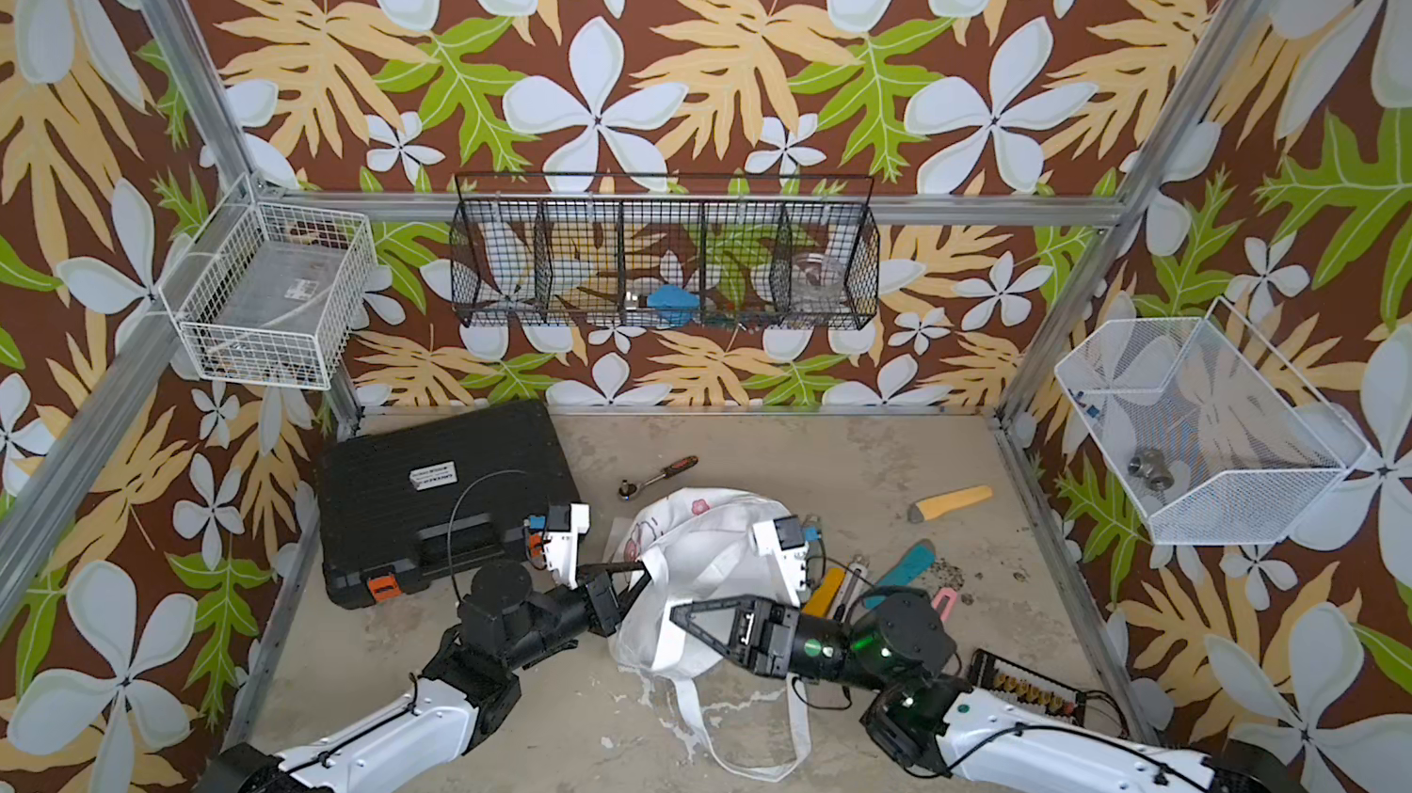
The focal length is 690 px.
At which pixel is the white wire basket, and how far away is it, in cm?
(269, 290), 86.2 cm
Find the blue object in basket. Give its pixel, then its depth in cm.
(670, 301), 94.6 cm
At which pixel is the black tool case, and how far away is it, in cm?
(429, 499), 102.7 cm
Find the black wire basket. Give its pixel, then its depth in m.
(547, 266), 1.005 m
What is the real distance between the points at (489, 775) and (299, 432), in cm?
62.5
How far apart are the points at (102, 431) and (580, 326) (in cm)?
67.3
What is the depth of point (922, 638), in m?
0.56
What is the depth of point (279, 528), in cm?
105.1
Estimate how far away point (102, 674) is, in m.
0.69
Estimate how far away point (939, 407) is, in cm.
127.5
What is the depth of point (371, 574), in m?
0.95
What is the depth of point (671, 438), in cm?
120.6
